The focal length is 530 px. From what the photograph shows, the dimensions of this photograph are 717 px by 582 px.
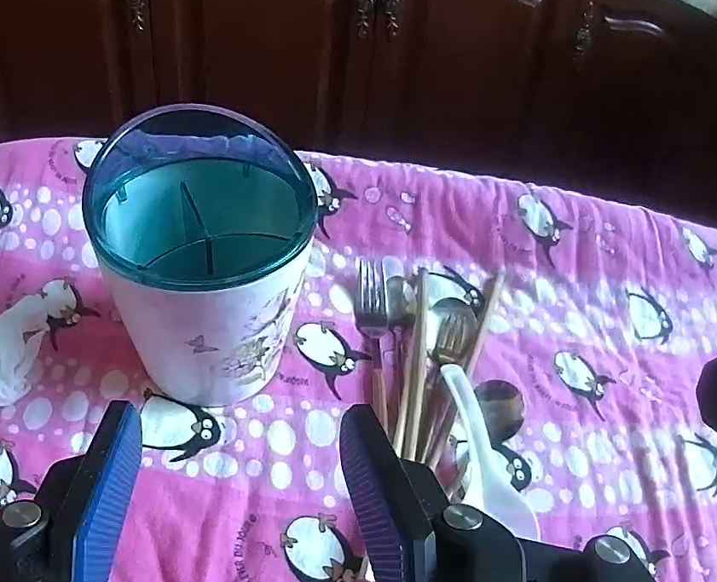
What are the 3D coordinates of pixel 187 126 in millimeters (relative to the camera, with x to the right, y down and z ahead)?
(-95, -95, 279)

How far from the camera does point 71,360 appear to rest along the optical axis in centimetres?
29.8

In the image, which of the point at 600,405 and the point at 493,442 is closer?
the point at 493,442

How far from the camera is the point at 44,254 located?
0.34 meters

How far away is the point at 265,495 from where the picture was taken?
0.26m

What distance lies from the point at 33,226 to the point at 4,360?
0.448 feet

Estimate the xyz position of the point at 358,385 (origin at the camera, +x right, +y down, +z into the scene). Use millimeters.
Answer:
(1, 59, 327)

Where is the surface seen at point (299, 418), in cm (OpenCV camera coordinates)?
(-3.3, 7.5, 30.3)

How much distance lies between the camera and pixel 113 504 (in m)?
0.09

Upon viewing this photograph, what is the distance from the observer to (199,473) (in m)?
0.26

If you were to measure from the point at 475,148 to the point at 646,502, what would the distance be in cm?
86.4

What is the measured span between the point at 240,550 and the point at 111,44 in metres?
0.88

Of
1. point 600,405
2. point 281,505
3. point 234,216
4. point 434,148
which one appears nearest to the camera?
point 281,505

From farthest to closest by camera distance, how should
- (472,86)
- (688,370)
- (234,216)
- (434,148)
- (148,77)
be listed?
(434,148) > (472,86) > (148,77) > (688,370) > (234,216)

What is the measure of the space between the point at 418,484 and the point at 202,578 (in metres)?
0.19

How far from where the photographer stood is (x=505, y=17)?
0.85 m

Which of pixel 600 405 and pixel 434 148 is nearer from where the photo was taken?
pixel 600 405

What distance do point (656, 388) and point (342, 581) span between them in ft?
0.93

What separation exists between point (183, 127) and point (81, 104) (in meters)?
0.76

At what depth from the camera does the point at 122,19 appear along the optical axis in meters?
0.76

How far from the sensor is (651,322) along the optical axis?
0.41m

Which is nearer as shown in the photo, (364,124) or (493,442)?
(493,442)

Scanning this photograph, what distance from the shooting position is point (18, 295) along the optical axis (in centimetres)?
31.7
